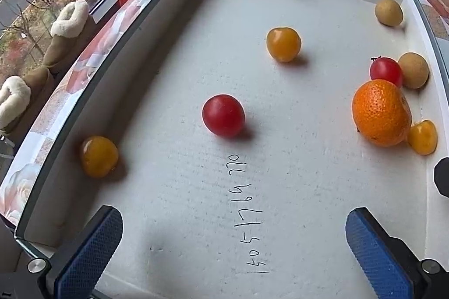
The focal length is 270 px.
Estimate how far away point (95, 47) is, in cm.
19.8
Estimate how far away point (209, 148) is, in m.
0.149
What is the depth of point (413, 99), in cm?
16.6
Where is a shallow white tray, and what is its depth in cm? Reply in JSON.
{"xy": [182, 272], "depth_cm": 11.6}
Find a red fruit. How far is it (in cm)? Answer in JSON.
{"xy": [224, 114], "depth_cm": 13.8}
